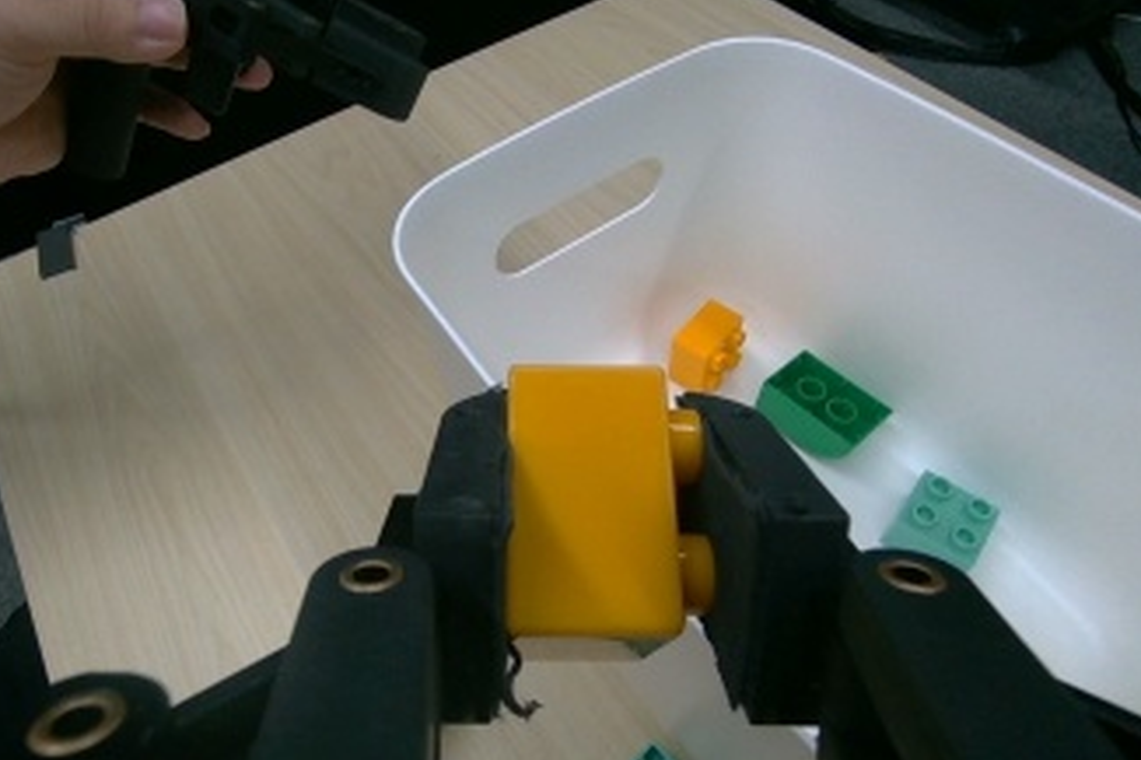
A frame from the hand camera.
Need to know how long the small orange brick located at 708,344 is before moving on.

43 millimetres

Pick the nearer of the yellow-orange brick located at 589,506 and the pale teal brick located at 943,516.

the yellow-orange brick

How far is the white bin from me, looking through this camera?

247 millimetres

What depth does the camera see the small orange brick located at 708,344 at?

344 millimetres

How wide do my fingers need to spread to hold the small orange brick located at 708,344?

31 millimetres

How far apart, point to point, are the white bin located at 1020,211 and the small orange brick located at 708,344?

131 millimetres

